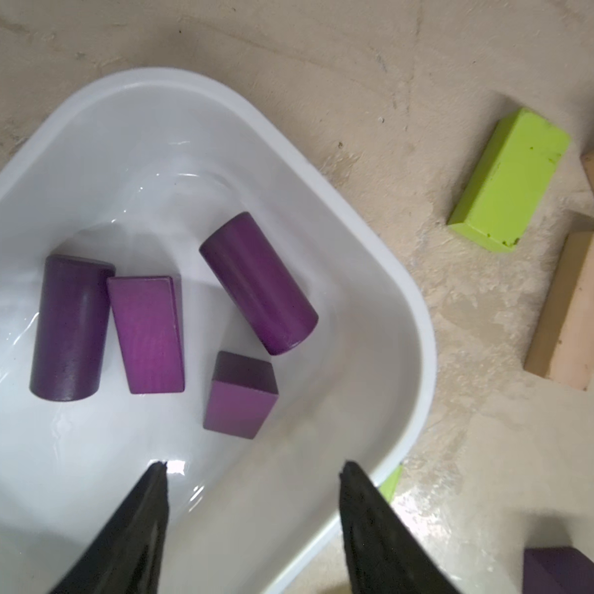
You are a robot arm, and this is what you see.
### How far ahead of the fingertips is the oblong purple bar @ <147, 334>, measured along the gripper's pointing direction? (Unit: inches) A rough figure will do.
Roughly 3 in.

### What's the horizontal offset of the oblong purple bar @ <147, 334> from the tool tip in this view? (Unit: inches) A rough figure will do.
I'd say 2 in to the left.

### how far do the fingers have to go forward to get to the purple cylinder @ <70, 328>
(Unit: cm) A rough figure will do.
Still 6 cm.

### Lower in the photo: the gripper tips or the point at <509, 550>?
The point at <509, 550> is lower in the photo.

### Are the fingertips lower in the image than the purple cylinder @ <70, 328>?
Yes.

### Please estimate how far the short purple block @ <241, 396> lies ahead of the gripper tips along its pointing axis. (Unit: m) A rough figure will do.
Approximately 0.05 m.

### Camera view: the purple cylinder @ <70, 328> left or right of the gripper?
Left.

